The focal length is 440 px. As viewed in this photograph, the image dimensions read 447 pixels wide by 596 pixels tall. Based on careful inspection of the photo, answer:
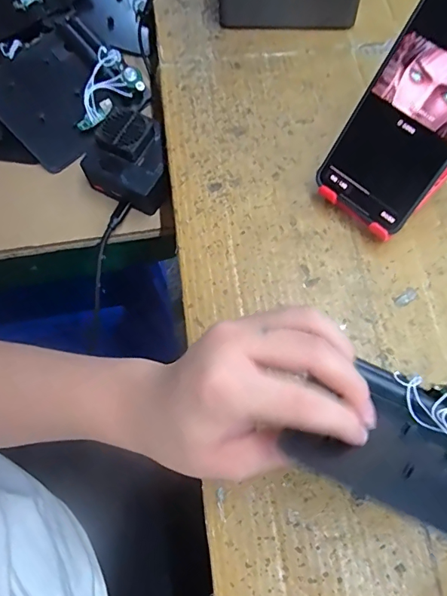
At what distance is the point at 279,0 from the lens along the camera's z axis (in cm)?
44.3

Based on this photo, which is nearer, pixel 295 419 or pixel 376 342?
pixel 295 419

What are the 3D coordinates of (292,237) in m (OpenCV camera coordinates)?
(0.055, -0.046, 0.353)

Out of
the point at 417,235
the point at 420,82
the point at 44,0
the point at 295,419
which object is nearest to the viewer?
the point at 295,419

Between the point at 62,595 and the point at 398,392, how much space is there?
0.296 meters

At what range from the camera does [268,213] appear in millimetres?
366

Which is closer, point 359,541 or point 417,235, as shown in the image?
point 359,541

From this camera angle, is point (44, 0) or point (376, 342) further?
point (44, 0)

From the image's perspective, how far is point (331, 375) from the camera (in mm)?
204

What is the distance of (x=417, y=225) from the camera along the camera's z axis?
352 mm

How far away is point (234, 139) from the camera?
1.314 feet

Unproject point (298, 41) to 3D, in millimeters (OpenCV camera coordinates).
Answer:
(73, -240, 448)

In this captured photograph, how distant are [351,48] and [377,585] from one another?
1.482 feet

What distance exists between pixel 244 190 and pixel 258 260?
66 mm

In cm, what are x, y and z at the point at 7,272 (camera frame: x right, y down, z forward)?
(-36.7, -3.9, 80.1)

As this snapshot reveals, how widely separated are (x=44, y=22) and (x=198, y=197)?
0.947ft

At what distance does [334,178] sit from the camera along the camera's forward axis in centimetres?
34.7

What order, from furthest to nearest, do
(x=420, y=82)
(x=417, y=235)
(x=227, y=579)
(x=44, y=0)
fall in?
(x=44, y=0) > (x=417, y=235) > (x=420, y=82) > (x=227, y=579)

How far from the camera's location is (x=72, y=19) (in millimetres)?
488

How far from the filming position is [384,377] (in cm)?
27.0

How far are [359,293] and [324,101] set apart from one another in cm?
19.1

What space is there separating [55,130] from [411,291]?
0.368 m

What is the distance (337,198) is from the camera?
349 millimetres
